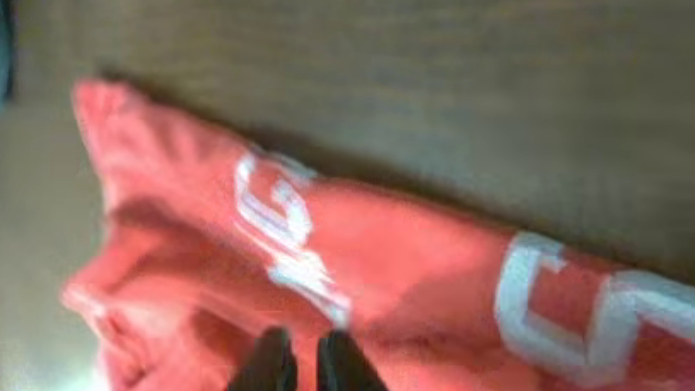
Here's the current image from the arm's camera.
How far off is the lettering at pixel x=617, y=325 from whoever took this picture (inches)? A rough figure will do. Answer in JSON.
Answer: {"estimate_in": 4}
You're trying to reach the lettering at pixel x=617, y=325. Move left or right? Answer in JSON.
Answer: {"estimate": "right"}
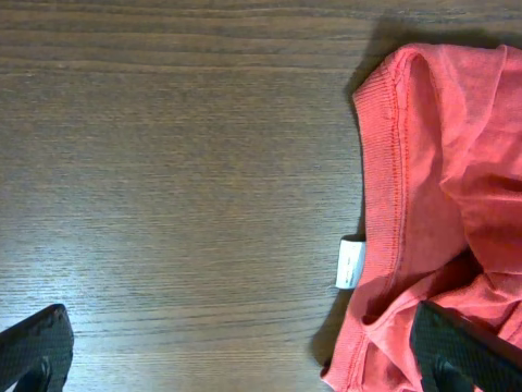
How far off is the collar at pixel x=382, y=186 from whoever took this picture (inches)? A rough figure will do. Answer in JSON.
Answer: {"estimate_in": 7}
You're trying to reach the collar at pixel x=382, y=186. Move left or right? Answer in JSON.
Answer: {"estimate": "right"}
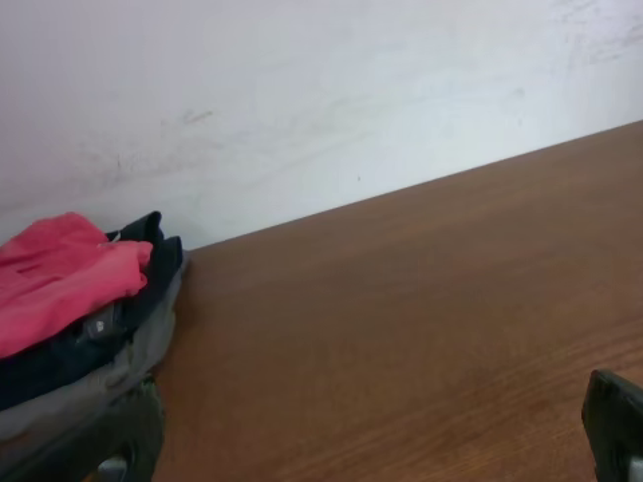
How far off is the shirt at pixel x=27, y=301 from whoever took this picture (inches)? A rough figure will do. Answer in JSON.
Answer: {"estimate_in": 14}
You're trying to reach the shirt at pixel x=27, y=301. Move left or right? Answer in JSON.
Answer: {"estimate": "left"}
